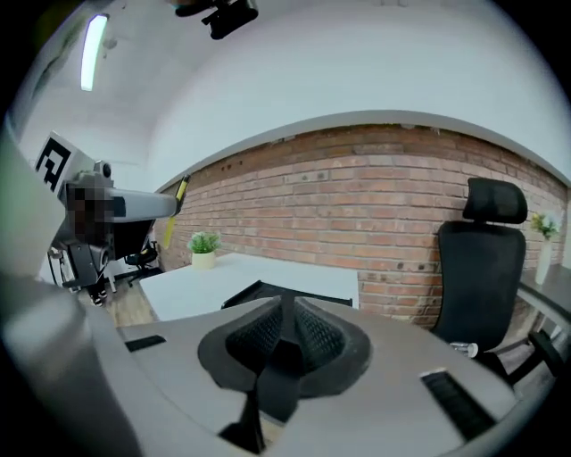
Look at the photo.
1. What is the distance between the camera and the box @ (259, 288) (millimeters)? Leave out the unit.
350
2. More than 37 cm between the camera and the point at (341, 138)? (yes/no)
Yes.
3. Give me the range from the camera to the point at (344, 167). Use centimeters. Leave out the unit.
61.3
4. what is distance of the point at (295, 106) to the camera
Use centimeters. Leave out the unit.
54.2
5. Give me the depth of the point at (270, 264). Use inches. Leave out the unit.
30.1
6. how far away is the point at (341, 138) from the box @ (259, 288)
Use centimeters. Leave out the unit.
77.0
